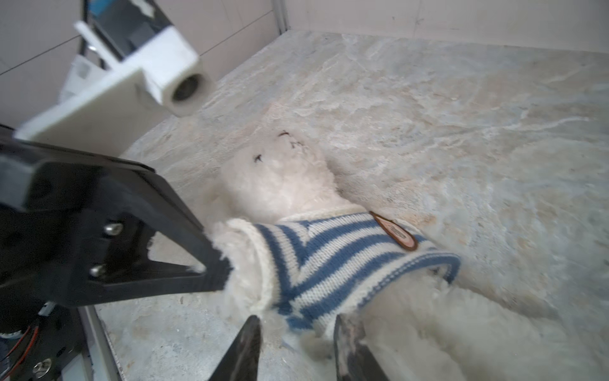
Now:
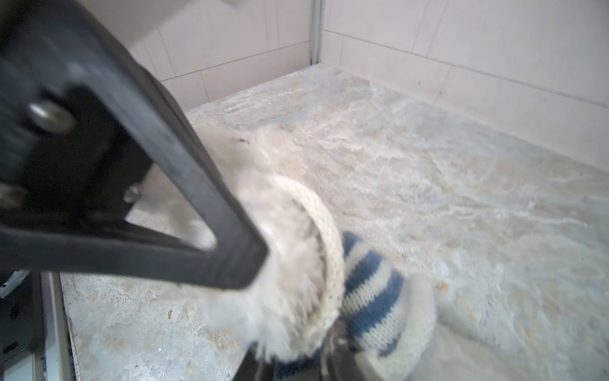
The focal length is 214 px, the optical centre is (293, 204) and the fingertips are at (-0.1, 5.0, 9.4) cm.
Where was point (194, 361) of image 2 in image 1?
[208, 333]
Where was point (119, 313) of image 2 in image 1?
[140, 308]
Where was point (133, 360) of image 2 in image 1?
[158, 343]
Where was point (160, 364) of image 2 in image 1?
[181, 341]
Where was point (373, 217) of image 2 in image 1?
[356, 170]
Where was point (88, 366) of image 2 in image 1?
[123, 354]
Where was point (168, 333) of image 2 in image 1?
[182, 315]
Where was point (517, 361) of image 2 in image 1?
[510, 272]
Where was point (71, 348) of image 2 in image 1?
[108, 343]
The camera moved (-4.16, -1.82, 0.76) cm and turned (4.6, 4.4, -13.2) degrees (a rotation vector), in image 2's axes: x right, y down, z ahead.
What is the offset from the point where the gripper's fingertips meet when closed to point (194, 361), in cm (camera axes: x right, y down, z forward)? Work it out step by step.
In image 1: (208, 333)
Lens distortion: small, but non-square pixels can throw off triangulation
Depth ≈ 19.8 cm
Right of the camera ≈ -9.1 cm
Down from the camera ≈ 13.5 cm
Offset = (right, down, depth) - fingertips = (-9.1, 13.5, 19.8) - (-0.1, 5.0, 9.4) = (-9.0, 8.5, 10.4) cm
If I closed now, would that point be between the fingertips? no
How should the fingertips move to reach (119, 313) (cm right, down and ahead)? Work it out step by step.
In image 1: (140, 308)
Lens distortion: small, but non-square pixels can throw off triangulation
Depth ≈ 22.5 cm
Right of the camera ≈ -18.3 cm
Down from the camera ≈ 10.6 cm
Offset = (right, down, depth) - fingertips = (-18.3, 10.6, 22.5) - (-0.1, 5.0, 9.4) = (-18.2, 5.6, 13.1) cm
If I closed now, would that point be between the fingertips? no
